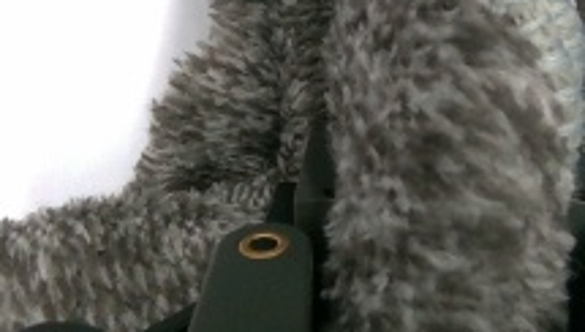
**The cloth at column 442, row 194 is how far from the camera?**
Estimated at 61 millimetres.

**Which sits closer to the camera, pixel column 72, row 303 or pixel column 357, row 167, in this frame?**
Pixel column 357, row 167 is closer to the camera.

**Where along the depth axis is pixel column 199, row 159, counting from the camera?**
About 121 millimetres from the camera.

